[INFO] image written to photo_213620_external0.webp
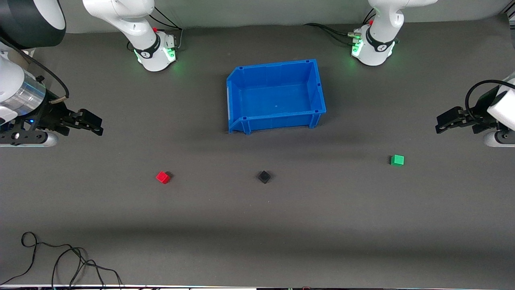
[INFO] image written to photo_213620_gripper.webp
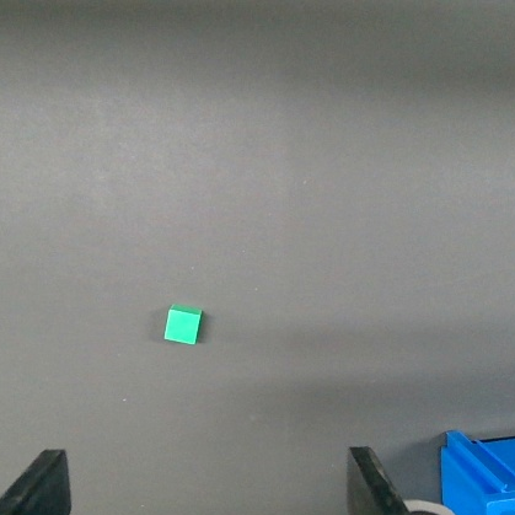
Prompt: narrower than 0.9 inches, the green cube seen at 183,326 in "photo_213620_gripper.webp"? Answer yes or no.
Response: No

